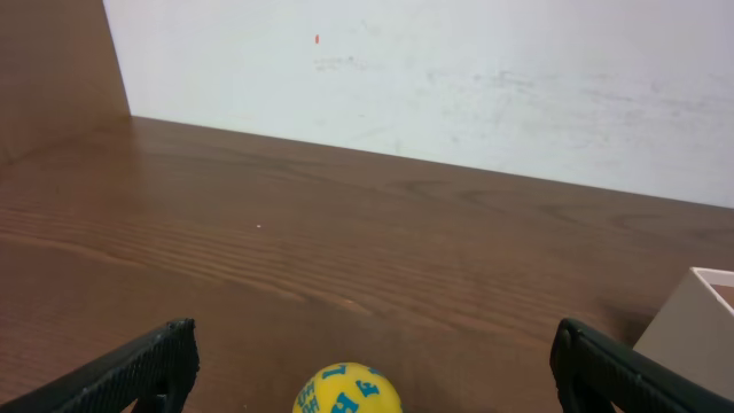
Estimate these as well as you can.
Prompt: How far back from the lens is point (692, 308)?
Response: 24.7 cm.

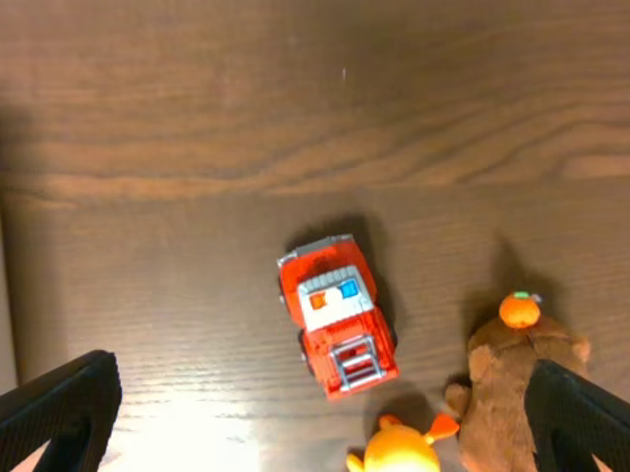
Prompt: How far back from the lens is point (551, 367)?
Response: 8.6 cm.

